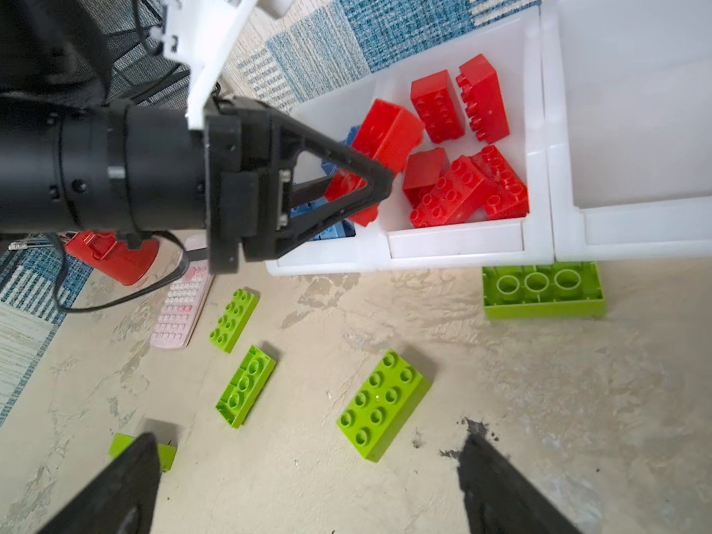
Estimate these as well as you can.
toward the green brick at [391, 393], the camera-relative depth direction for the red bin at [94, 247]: closer
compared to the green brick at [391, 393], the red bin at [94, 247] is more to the left in this shot.
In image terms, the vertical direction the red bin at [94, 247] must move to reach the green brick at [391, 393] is down.
